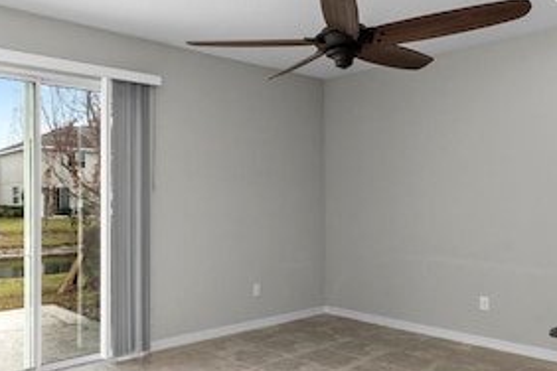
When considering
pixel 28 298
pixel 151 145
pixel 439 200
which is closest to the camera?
pixel 28 298

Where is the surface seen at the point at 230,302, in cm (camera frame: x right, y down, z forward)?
(-50, 115, 520)

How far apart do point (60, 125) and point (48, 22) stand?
30.6 inches

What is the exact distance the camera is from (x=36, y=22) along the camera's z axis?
3794 mm

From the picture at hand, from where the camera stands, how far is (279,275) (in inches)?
225

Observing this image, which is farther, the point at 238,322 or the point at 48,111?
the point at 238,322

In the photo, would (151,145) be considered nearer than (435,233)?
Yes

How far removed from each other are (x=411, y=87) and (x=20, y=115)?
12.0ft

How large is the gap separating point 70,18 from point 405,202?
11.7 feet

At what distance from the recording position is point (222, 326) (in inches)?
201

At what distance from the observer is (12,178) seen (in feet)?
12.3

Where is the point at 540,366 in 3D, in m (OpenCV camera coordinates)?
(1.99, 1.42, 4.54)

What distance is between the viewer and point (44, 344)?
13.0 feet

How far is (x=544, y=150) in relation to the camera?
4771mm

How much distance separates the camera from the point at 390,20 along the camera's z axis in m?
4.24

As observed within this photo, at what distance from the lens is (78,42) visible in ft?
13.3

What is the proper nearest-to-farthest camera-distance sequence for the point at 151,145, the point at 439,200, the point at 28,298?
the point at 28,298 → the point at 151,145 → the point at 439,200

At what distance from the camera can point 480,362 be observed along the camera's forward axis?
4.57 metres

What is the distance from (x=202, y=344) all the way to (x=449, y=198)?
2657 millimetres

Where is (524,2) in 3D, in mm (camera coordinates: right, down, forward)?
(977, -745, 2386)

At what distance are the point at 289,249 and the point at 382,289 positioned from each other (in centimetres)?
102

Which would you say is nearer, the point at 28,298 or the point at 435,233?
the point at 28,298

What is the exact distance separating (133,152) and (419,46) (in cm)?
276
